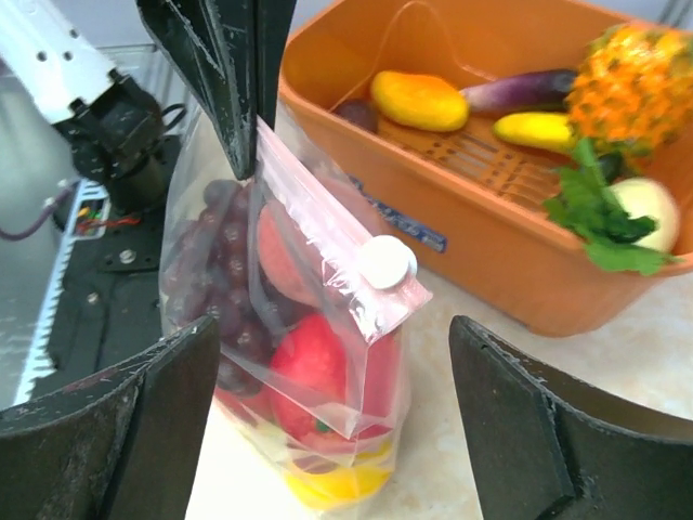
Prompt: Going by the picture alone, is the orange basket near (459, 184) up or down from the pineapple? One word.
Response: down

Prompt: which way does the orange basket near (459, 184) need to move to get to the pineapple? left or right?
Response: right

